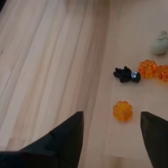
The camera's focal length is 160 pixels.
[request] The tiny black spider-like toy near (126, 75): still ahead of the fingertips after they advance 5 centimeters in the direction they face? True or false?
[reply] true
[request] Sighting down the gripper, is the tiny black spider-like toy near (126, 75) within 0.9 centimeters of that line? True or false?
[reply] false
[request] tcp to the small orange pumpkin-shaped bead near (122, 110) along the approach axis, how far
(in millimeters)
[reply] approximately 71 millimeters
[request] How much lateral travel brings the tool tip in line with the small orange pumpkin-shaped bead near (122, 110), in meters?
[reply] right by 0.014 meters
